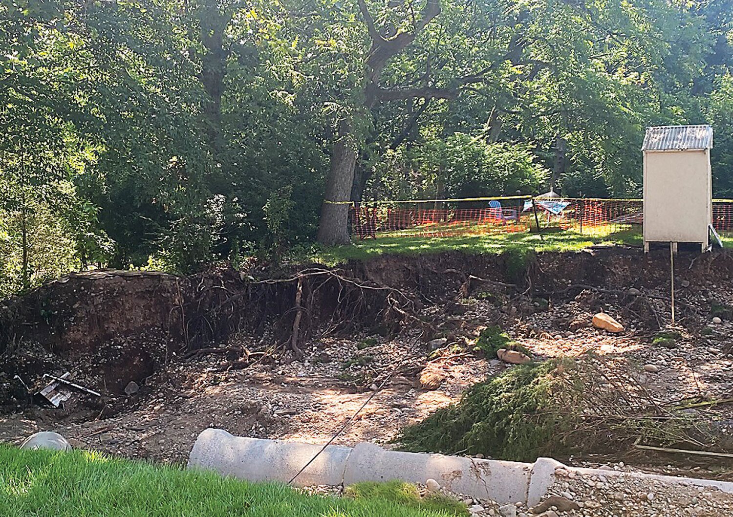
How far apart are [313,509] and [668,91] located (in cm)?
2577

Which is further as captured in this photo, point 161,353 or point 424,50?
point 424,50

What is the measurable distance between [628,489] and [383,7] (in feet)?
45.8

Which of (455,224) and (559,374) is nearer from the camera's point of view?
(559,374)

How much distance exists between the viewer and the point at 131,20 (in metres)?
11.2

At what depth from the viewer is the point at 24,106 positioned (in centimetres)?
1014

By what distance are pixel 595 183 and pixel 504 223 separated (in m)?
5.91

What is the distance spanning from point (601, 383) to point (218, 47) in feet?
36.5

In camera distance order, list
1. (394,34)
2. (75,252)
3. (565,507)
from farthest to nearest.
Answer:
(394,34), (75,252), (565,507)

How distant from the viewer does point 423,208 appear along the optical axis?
20.0 m

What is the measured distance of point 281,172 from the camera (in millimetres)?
15797

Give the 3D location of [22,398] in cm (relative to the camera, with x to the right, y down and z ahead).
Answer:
(-542, 221, 1057)

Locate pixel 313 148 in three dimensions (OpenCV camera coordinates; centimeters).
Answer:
(-122, -254, 1546)

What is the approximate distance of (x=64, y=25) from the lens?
10.9 meters

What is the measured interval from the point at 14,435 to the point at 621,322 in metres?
10.1

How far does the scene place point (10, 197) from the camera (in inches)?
444

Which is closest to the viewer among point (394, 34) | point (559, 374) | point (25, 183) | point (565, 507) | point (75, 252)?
point (565, 507)

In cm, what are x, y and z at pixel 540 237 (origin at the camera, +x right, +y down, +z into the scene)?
(425, -51, 1639)

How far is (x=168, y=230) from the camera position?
13.3 metres

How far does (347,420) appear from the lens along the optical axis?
867 centimetres

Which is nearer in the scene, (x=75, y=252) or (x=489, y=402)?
(x=489, y=402)

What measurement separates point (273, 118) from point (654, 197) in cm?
804

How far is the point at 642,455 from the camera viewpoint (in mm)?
5770
